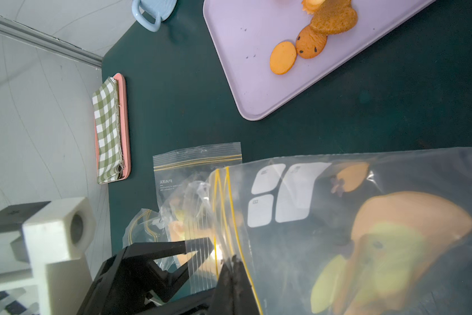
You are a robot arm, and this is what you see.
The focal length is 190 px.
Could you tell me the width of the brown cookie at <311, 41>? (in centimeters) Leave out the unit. 4.1
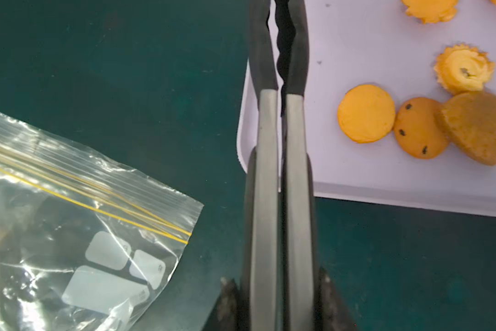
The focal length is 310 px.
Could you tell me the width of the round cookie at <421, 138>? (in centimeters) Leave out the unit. 3.2
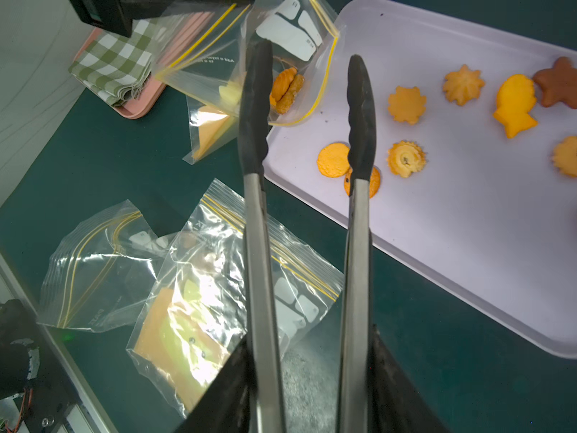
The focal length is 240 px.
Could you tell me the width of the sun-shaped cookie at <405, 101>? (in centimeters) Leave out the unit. 4.1
